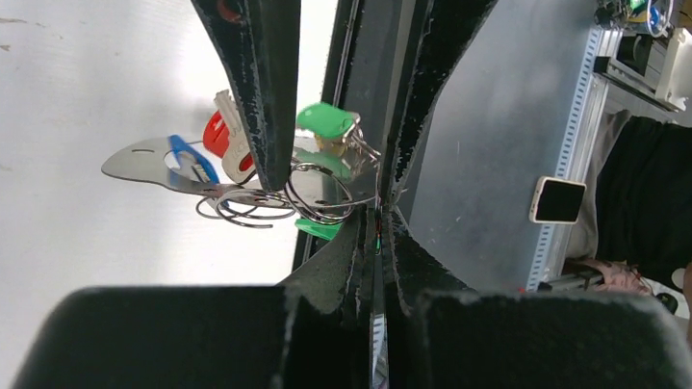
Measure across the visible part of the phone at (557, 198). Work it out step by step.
Real size ≈ 7.9 cm
Edges: (553, 222), (562, 179)
Size in the image = √((562 - 553)² + (222 - 179)²) = 44 px
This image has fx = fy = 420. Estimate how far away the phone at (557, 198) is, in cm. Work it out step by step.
Depth = focal length · real size / size in the image = 420 · 7.9 / 44 = 75.4 cm
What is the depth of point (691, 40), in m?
0.896
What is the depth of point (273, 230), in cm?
40.8
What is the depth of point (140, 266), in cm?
33.9
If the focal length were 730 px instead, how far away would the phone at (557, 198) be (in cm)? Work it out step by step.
Depth = focal length · real size / size in the image = 730 · 7.9 / 44 = 131.1 cm
